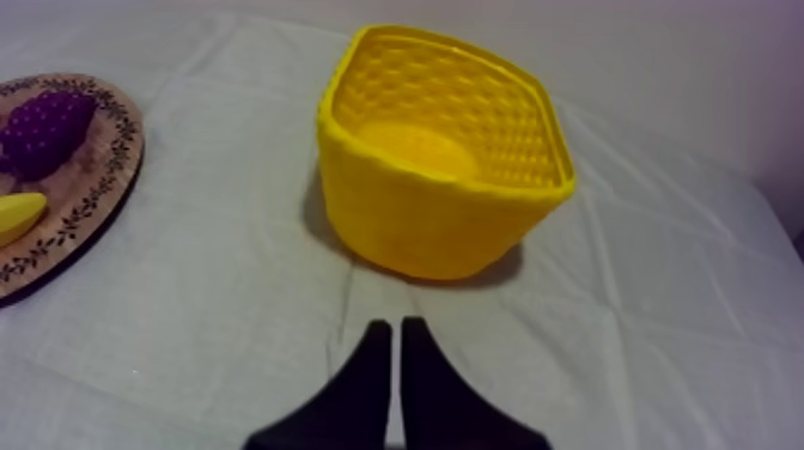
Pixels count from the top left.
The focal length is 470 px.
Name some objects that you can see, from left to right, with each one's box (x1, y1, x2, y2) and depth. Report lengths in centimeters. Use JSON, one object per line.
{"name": "brown patterned plate", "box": [0, 74, 144, 308], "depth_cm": 29.6}
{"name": "white tablecloth", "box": [0, 7, 804, 450], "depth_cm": 40.1}
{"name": "purple toy grapes", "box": [0, 92, 97, 181], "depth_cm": 28.0}
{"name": "yellow basket", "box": [318, 25, 574, 280], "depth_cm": 45.7}

